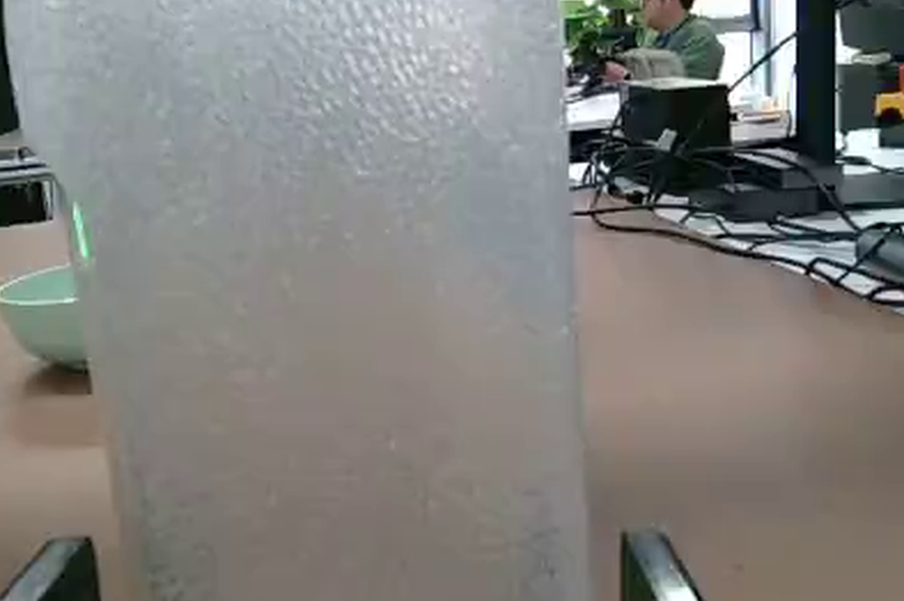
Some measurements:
Using the gripper's own axes, the move from the fingertips to the bottle at (283, 17) is 0.3 inches left, 3.4 inches up and 1.3 inches back.
